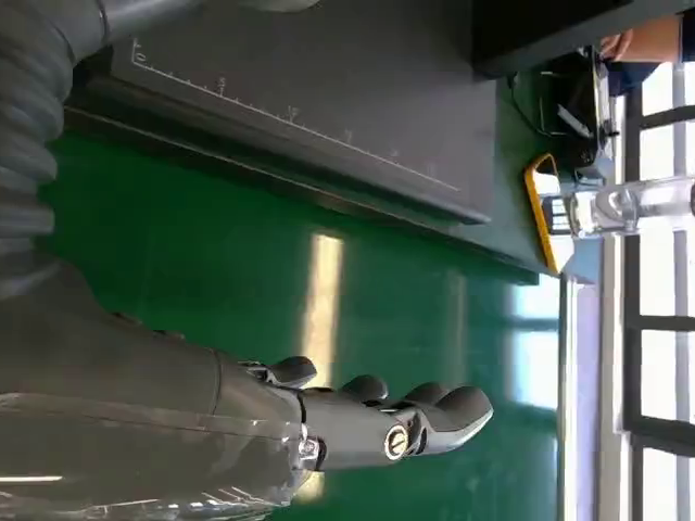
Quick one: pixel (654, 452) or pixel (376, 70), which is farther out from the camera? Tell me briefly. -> Pixel (654, 452) is the farther one.
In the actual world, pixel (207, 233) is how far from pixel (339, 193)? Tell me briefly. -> About 10.6 centimetres apart.
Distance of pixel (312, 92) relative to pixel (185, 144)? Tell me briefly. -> approx 9.3 centimetres
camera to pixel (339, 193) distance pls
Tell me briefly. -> About 38.0 centimetres.
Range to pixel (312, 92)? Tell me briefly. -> It's about 32.8 centimetres away.
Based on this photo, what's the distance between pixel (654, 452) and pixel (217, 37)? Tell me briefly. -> Straight line: 339.1 centimetres.
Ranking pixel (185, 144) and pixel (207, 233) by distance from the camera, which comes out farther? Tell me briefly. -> Pixel (207, 233) is further away.
